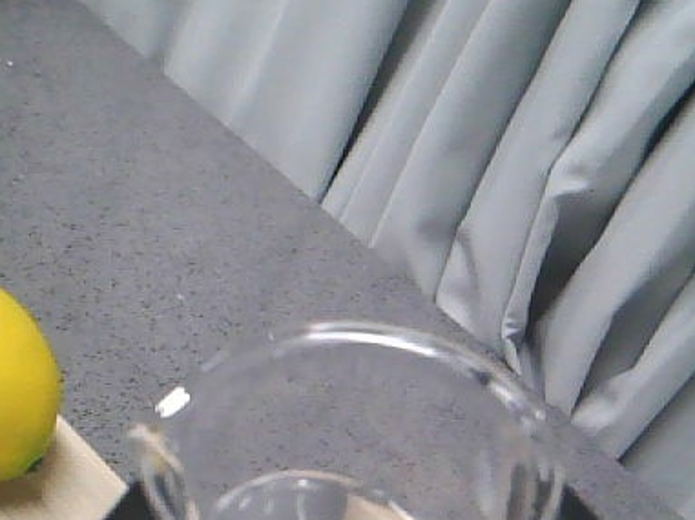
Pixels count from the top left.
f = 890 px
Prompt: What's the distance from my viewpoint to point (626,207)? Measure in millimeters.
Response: 547 millimeters

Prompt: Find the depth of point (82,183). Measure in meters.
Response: 0.57 meters

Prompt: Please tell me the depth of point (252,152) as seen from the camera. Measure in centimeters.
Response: 71 centimeters

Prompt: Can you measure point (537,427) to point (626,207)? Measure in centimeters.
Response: 46 centimeters

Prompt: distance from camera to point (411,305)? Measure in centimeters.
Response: 63 centimeters

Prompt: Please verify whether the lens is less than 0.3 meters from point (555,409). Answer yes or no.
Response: no

